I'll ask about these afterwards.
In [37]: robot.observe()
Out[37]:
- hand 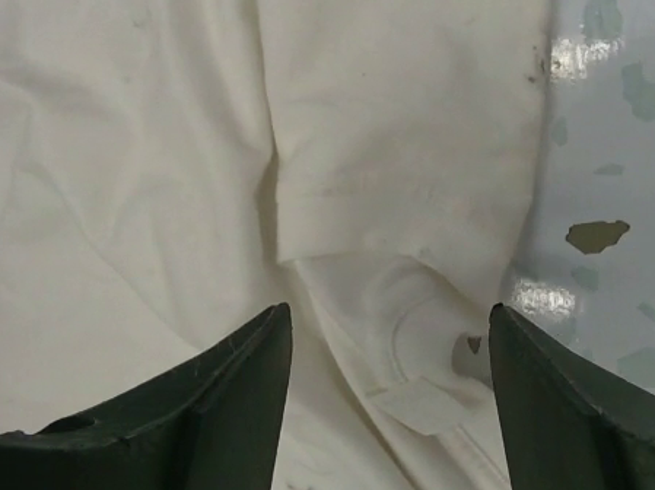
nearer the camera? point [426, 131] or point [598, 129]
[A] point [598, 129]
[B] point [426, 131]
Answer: A
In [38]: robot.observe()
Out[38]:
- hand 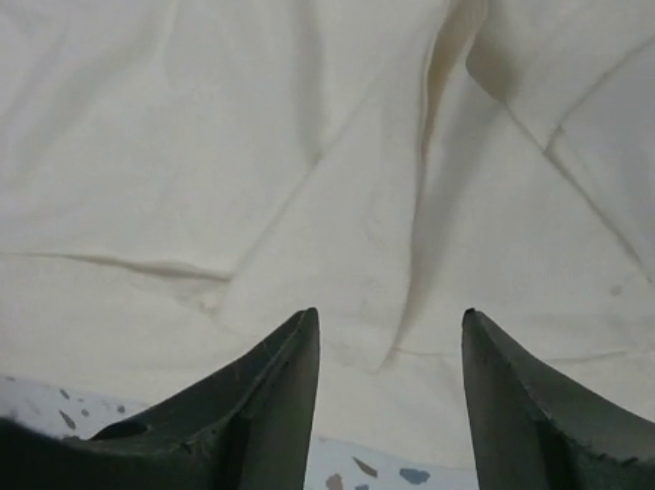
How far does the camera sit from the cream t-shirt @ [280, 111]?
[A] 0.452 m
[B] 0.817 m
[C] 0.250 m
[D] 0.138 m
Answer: C
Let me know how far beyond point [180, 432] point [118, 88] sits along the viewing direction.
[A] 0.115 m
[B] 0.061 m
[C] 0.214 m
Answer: C
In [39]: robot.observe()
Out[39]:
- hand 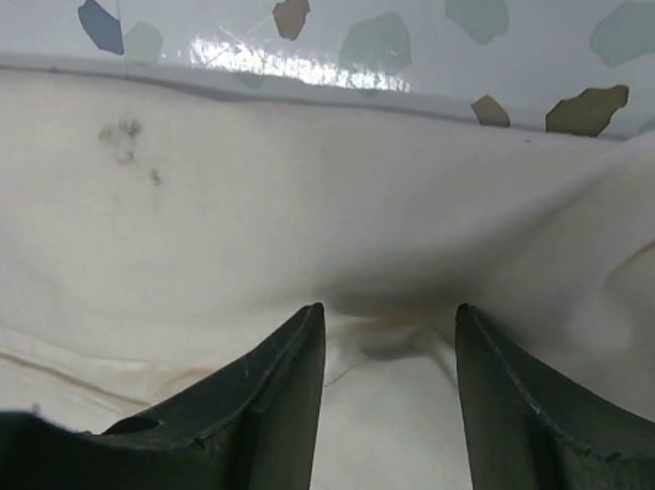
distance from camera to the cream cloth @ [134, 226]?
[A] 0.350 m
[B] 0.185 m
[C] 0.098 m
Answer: B
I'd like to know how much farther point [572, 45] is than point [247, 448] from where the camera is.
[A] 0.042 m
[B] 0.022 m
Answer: A
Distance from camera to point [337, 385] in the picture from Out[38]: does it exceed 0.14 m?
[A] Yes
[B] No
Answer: A
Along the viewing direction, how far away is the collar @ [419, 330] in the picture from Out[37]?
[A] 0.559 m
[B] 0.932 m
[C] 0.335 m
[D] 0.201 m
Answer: D
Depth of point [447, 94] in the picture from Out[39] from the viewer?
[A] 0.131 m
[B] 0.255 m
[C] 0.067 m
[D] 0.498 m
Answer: A
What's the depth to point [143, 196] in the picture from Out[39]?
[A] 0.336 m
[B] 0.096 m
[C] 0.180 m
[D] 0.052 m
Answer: C
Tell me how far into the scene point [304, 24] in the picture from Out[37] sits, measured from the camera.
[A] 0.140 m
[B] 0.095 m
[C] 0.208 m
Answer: C
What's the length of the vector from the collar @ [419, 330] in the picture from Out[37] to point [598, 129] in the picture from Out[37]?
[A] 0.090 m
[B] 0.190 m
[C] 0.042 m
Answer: A
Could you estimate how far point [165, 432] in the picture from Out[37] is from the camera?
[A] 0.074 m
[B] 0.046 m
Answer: A
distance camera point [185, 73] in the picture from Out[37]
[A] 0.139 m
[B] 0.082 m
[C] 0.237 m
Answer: C
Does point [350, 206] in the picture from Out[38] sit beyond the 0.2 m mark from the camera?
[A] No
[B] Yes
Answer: B
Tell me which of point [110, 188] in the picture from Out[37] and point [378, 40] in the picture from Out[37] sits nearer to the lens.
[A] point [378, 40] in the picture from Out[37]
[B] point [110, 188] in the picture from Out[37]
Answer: A
